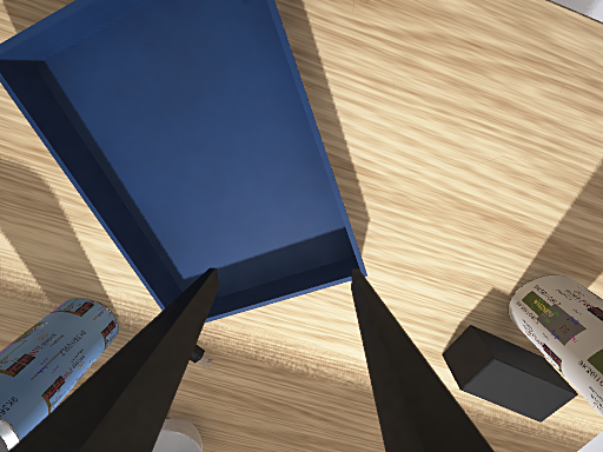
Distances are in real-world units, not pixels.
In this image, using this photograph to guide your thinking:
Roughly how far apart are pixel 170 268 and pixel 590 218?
389 millimetres

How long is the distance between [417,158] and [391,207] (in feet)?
0.151

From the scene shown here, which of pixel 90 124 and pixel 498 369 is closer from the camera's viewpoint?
pixel 90 124

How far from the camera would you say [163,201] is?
0.811 feet

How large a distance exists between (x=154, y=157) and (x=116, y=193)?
5.2 centimetres

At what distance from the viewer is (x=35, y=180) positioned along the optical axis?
0.811 feet

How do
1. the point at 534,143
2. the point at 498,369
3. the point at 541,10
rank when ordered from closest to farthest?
1. the point at 541,10
2. the point at 534,143
3. the point at 498,369

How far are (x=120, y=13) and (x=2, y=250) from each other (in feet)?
0.859

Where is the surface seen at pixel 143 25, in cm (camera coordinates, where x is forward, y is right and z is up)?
(19.5, -11.2, 14.3)

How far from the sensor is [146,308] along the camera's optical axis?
0.986 ft

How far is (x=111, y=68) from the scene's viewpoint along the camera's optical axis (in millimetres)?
207

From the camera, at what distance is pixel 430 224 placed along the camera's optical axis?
0.249 metres

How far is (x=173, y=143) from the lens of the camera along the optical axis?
0.743 ft

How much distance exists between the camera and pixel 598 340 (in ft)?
0.648

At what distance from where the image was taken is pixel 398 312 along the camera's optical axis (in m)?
0.289

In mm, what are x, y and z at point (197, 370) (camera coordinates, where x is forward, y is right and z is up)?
(335, -127, -176)

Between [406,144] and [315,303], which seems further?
[315,303]

